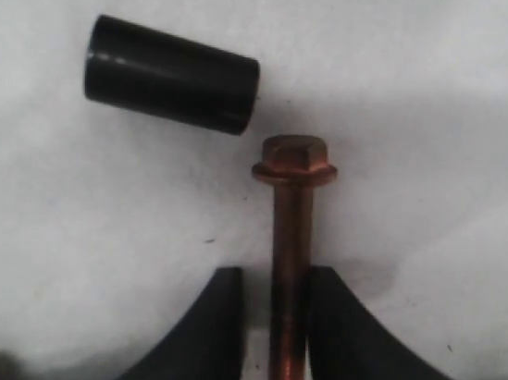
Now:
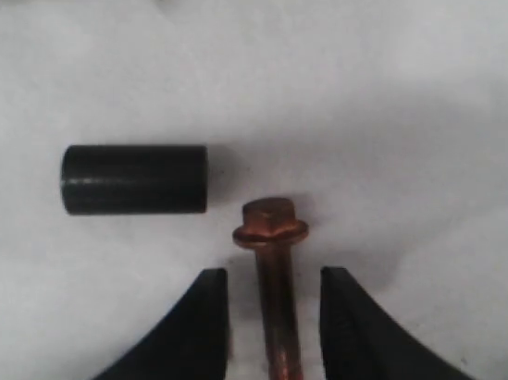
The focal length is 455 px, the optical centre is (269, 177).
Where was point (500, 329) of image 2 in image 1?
[489, 324]
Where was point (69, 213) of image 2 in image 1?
[89, 96]
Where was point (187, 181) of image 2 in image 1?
[234, 92]
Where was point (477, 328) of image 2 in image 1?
[470, 319]
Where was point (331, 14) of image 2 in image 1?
out of view
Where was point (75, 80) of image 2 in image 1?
out of view
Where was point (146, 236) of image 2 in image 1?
[160, 149]
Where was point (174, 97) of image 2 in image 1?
out of view
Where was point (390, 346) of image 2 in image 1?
on the gripper
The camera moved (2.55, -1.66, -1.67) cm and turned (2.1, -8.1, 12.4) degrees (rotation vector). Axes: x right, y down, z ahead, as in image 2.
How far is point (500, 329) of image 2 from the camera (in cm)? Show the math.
In image 1: (489, 324)
Lens distortion: small
Without the rotation = (489, 324) rotated by (-2.1, 8.1, -12.4) degrees = (610, 293)
Shift in x = 610 - 500 = 110 px
Pixels from centre = 610 - 269 = 341 px
Depth = (focal length · move right - pixels from centre · move ahead) / shift = (455 · 2.55 - 341 · (-1.67)) / 110 = (1160.25 - (-569.47)) / 110 = 1729.72 / 110 = 15.7 cm
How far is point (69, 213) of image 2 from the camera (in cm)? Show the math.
In image 1: (89, 96)
Lens distortion: small
Without the rotation = (89, 96) rotated by (-2.1, 8.1, -12.4) degrees = (149, 148)
Shift in x = 149 - 69 = 80 px
Pixels from centre = 149 - 269 = -120 px
Depth = (focal length · move right - pixels from centre · move ahead) / shift = (455 · 2.55 - (-120) · (-1.67)) / 80 = (1160.25 - 200.4) / 80 = 959.85 / 80 = 12.0 cm
